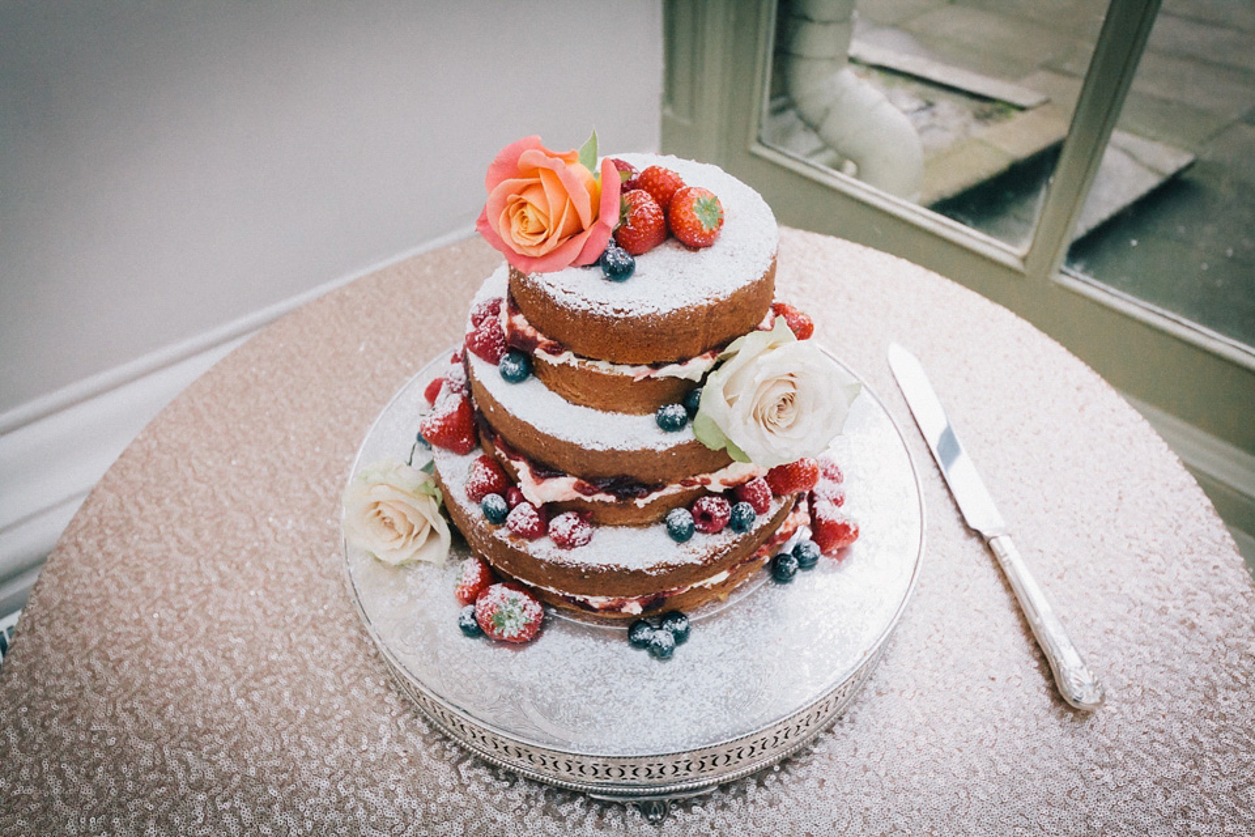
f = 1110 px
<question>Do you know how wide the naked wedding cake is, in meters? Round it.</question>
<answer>0.26 metres.</answer>
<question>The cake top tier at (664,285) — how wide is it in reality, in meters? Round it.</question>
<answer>0.15 metres.</answer>
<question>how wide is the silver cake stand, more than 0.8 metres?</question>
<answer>No.</answer>
